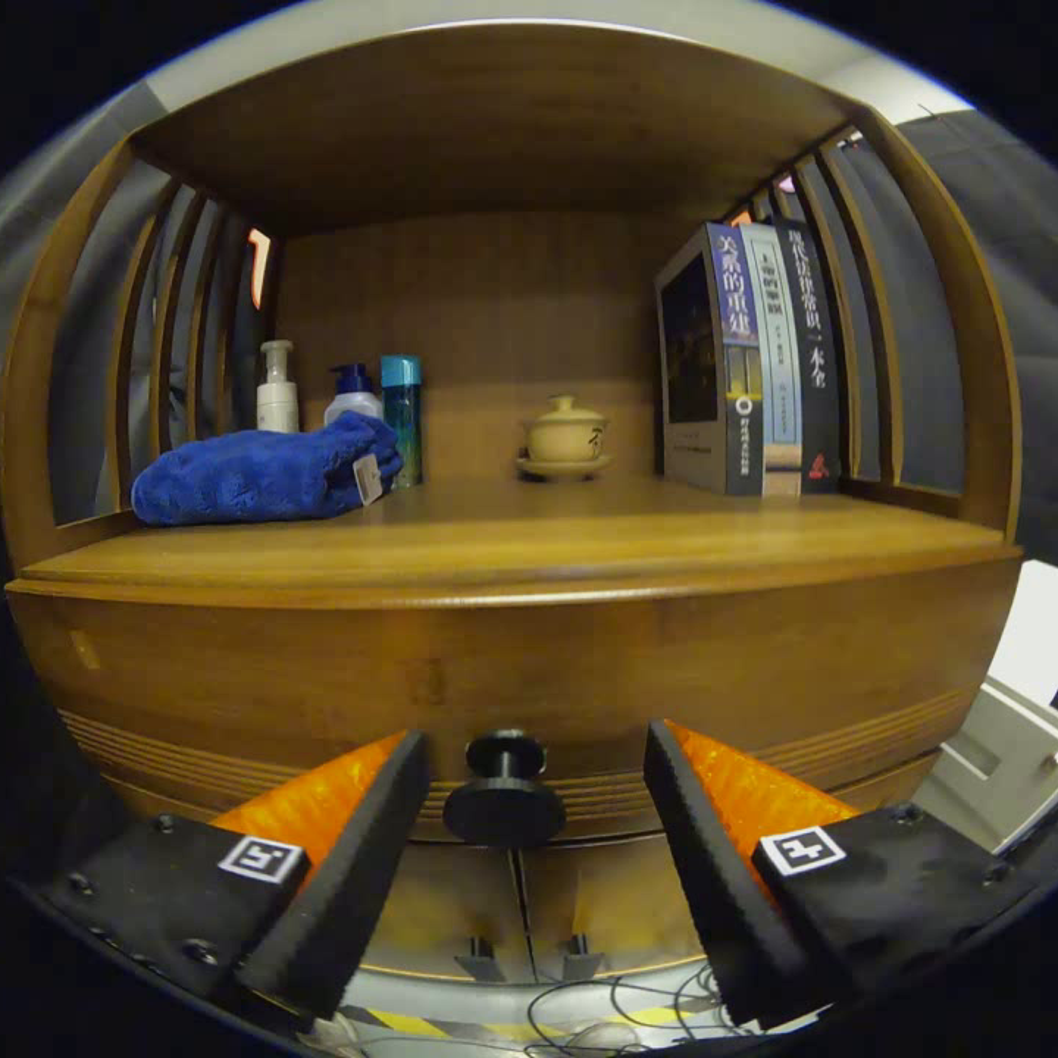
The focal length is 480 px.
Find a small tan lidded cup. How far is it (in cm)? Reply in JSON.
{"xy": [567, 435], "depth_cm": 44.1}
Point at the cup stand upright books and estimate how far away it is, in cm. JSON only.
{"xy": [753, 360], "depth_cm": 31.7}
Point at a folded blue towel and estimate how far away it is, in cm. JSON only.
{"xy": [266, 473], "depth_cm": 26.6}
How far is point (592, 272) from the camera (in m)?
0.501
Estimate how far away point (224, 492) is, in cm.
26.3
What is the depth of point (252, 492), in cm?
26.5
